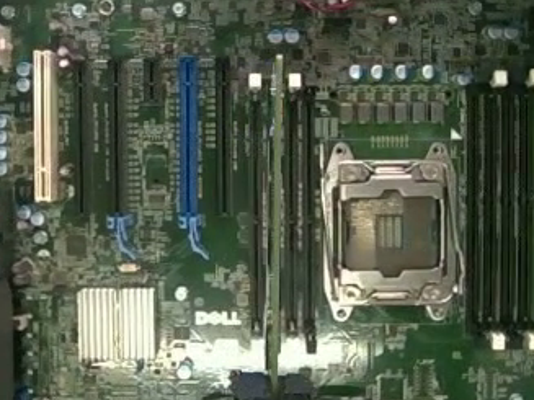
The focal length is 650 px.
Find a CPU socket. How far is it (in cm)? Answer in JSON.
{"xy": [392, 237], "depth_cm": 37.5}
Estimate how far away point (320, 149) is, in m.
0.375
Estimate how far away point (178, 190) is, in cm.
37.9
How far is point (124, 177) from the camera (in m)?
0.376
